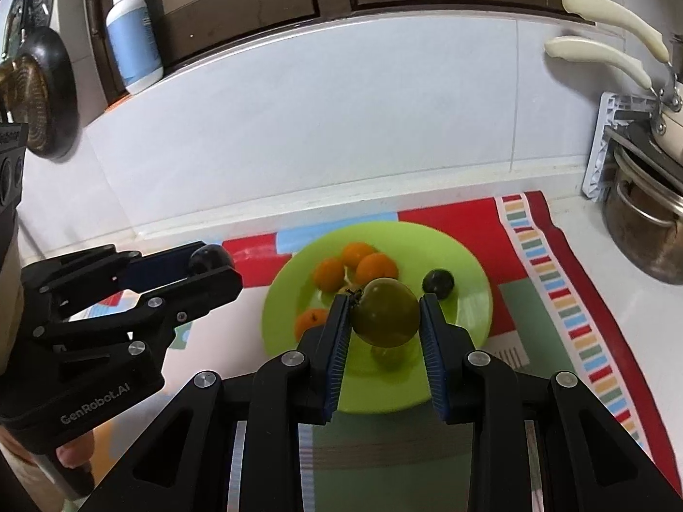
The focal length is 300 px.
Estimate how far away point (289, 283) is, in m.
0.300
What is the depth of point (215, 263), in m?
0.132
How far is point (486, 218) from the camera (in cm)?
35.2
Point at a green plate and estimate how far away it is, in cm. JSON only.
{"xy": [373, 388], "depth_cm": 20.6}
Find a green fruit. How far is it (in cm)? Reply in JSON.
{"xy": [386, 314], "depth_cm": 10.7}
